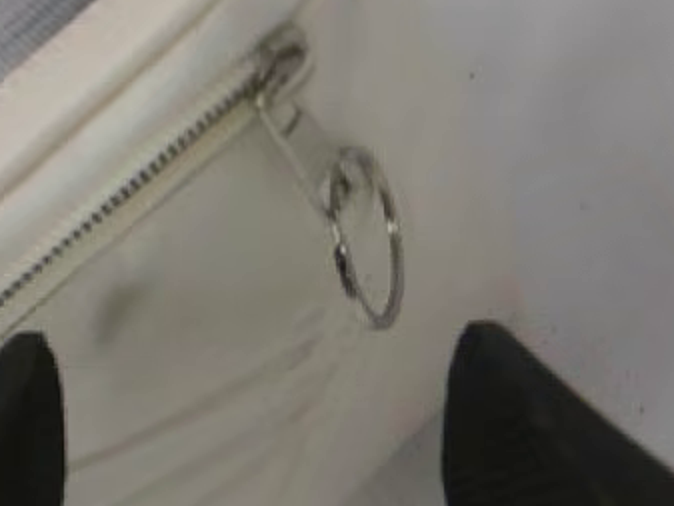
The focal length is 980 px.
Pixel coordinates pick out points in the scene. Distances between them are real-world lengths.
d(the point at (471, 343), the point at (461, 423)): 0.9 cm
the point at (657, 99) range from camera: 28.2 cm
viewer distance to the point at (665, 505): 8.3 cm
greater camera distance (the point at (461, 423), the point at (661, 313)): The point at (661, 313)
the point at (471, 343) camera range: 11.5 cm
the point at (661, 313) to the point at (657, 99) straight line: 6.5 cm
